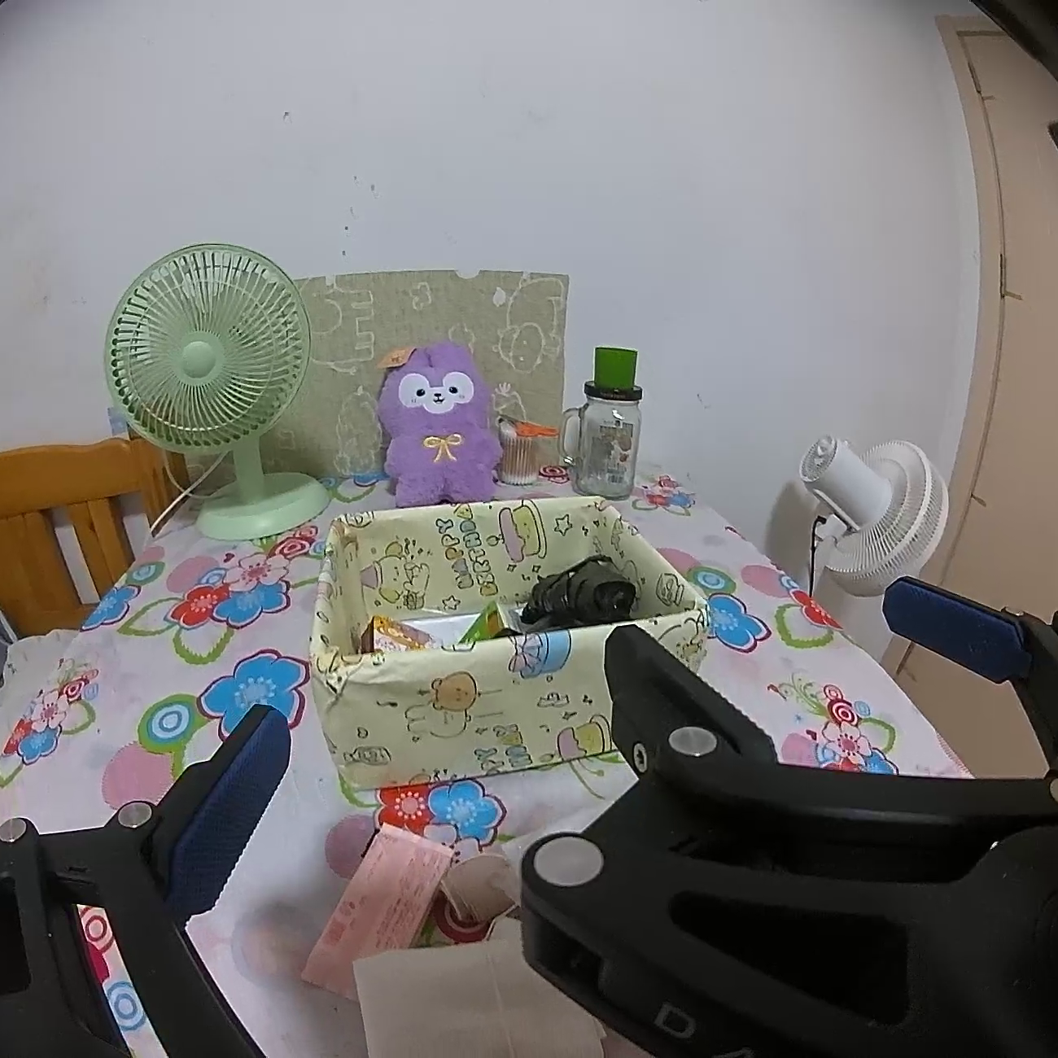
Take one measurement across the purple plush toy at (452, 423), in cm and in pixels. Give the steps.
True size ≈ 12.1 cm
Endpoints: (388, 432), (489, 418)
Apparent size = sqrt((489 - 388)^2 + (432 - 418)^2) = 102 px
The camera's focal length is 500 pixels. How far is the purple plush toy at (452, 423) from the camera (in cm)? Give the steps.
Distance from the camera = focal length * true size / apparent size = 500 * 12.1 / 102 = 59.3 cm
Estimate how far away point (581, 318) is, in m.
0.630
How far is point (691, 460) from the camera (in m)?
0.761
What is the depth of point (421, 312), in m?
0.596
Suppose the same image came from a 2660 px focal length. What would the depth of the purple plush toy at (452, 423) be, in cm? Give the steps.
Distance from the camera = focal length * true size / apparent size = 2660 * 12.1 / 102 = 315.5 cm
